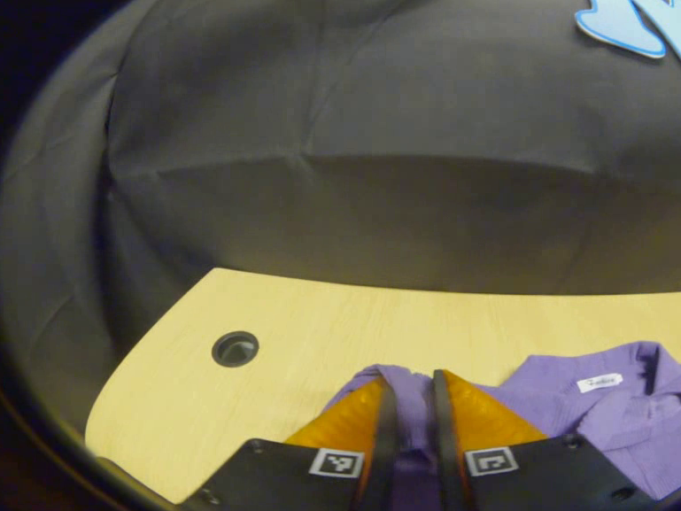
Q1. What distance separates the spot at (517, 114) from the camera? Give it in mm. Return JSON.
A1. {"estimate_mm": 207}

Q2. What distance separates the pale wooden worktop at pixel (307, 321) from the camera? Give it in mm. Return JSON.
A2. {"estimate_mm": 319}

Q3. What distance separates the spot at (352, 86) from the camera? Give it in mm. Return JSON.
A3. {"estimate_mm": 258}

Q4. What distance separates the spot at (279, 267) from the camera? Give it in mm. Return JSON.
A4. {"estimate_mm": 424}

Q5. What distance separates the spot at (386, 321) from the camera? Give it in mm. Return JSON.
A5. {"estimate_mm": 310}

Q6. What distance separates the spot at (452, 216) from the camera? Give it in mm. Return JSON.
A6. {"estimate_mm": 293}

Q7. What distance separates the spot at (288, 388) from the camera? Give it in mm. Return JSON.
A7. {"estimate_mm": 238}

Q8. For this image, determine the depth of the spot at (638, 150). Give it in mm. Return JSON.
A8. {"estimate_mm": 156}

